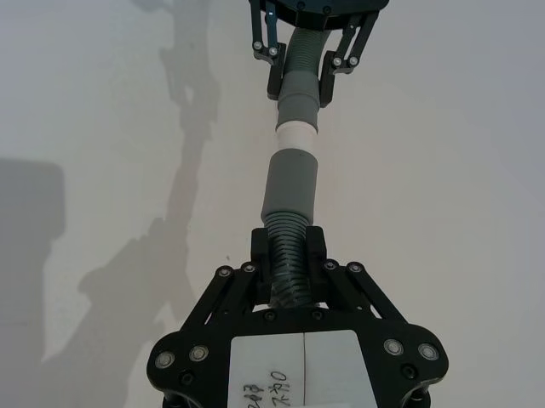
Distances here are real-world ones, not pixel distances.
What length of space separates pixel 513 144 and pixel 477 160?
0.045m

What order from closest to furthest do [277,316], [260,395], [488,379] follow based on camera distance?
[260,395] → [277,316] → [488,379]

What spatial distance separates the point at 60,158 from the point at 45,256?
59 mm

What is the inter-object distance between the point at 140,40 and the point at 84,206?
15.3cm

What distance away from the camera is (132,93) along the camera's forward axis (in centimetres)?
25.3

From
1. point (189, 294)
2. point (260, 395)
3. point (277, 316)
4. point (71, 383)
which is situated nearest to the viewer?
point (260, 395)

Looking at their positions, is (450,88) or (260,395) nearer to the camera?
(260,395)

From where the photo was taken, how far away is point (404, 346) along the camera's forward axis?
0.102 meters

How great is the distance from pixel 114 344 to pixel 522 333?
1.390 feet

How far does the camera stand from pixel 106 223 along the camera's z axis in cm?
21.3

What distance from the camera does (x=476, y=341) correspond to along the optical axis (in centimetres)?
37.4

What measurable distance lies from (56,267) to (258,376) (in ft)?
0.493

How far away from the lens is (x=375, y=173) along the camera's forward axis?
1.517ft

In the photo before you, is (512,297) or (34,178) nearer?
(34,178)

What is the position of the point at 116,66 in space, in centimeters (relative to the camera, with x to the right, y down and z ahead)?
(-11.8, -10.3, 24.8)

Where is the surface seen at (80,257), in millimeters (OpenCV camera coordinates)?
(-114, 31, 196)

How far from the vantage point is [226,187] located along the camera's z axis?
0.315m

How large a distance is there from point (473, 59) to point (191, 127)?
38.2 centimetres

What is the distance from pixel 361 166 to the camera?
1.563 feet

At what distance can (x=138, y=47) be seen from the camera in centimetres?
27.0

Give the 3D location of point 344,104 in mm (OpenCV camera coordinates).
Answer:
(106, -150, 504)

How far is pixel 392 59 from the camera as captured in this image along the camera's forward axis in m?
0.482

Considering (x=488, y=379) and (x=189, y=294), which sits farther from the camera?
(x=488, y=379)
